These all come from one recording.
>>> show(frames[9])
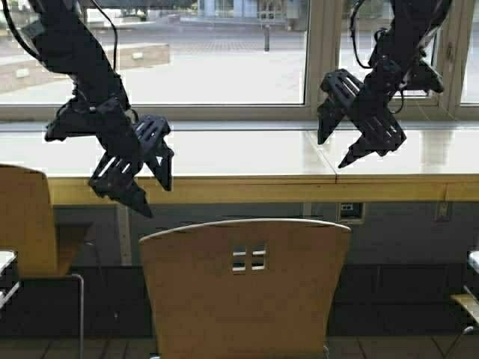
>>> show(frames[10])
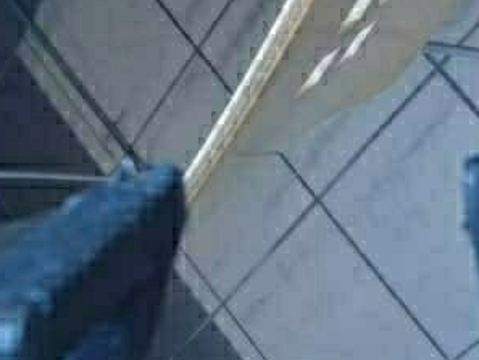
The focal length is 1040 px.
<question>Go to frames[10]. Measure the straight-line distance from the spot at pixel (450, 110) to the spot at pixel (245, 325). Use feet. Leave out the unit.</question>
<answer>1.6</answer>
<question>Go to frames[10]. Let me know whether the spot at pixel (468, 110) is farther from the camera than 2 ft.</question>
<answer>Yes.</answer>
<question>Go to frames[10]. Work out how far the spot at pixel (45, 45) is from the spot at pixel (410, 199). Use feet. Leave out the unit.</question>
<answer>2.1</answer>
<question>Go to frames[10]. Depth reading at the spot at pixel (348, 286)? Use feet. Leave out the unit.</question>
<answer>4.5</answer>
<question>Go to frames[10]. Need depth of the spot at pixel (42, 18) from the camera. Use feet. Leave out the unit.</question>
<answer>5.2</answer>
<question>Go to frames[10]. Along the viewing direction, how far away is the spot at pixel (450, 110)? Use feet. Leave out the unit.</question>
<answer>3.9</answer>
